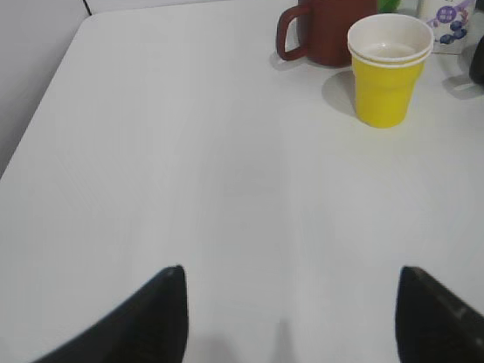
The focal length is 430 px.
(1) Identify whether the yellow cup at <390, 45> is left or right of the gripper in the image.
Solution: Right.
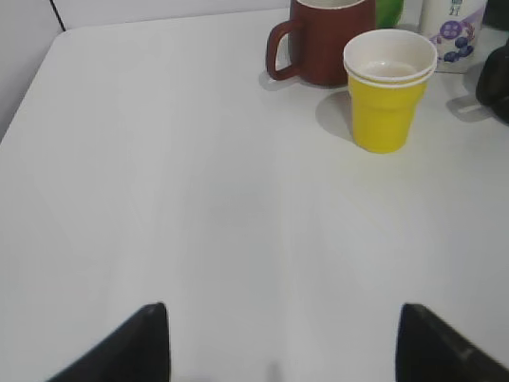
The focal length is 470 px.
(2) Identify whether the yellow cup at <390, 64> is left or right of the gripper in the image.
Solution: Right.
